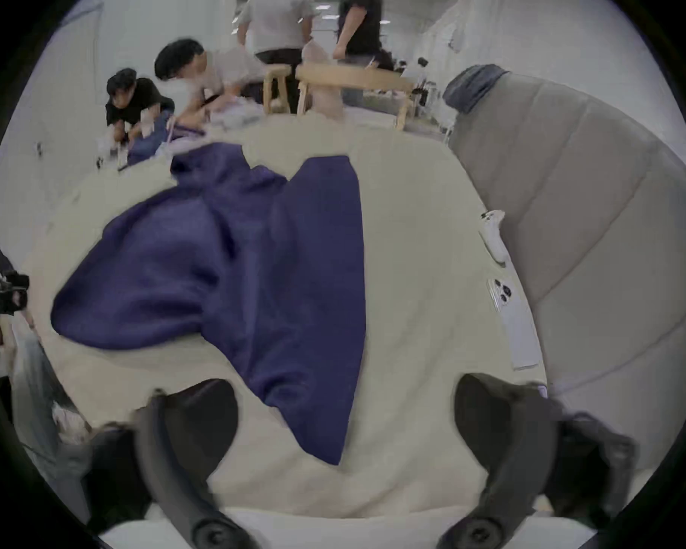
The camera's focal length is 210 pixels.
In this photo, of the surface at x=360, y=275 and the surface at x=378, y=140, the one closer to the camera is the surface at x=360, y=275.
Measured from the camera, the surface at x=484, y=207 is 0.459 m away.
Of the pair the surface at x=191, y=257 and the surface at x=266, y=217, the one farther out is the surface at x=266, y=217.
